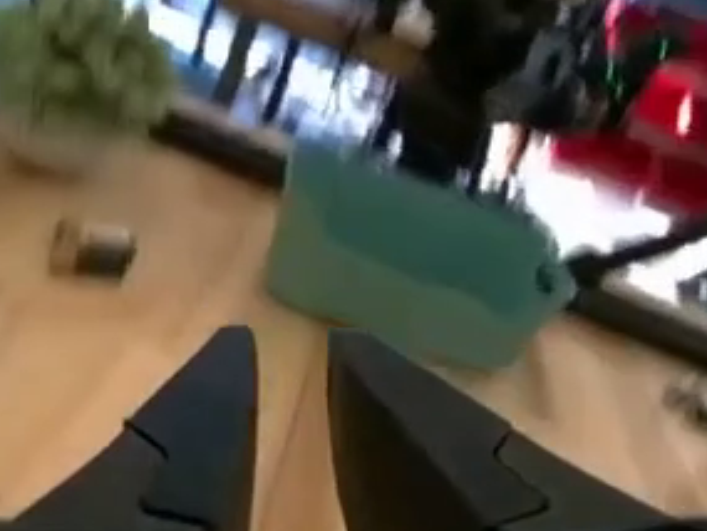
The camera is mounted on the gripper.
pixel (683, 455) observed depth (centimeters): 60.0
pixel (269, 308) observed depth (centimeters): 53.8
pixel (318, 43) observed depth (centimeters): 196.0
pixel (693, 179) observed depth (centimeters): 355.6
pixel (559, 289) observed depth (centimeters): 57.2
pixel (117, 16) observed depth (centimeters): 54.6
